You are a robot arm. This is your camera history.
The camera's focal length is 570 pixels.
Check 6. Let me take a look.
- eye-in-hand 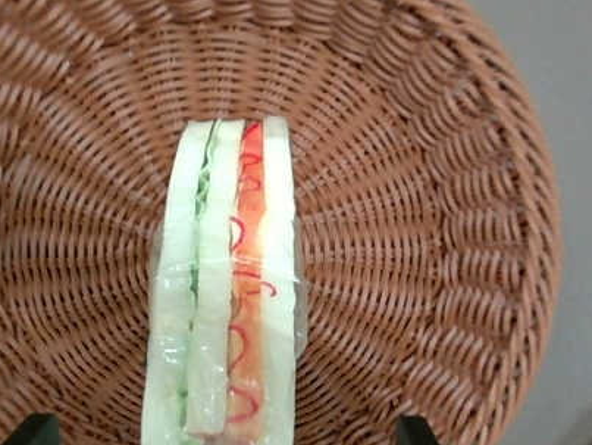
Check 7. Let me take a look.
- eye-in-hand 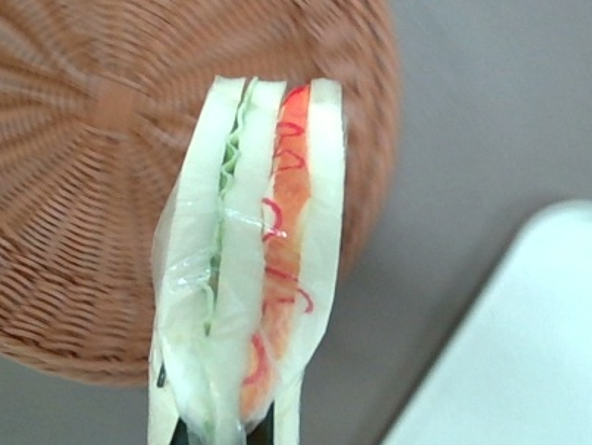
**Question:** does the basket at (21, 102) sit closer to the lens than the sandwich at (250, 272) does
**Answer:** no

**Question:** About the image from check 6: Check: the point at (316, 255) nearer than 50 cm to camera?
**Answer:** yes

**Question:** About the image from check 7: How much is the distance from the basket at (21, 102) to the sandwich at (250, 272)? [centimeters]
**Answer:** about 22.8 cm

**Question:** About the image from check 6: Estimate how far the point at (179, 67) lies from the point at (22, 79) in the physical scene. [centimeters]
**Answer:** about 7.1 cm

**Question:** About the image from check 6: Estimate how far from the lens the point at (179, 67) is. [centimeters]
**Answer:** about 26.9 cm

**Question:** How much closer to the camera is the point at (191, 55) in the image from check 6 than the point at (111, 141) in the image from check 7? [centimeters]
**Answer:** 5.3 cm

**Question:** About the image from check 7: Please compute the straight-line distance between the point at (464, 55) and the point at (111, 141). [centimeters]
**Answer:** about 20.1 cm

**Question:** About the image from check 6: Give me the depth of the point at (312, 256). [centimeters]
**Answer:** about 28.1 cm

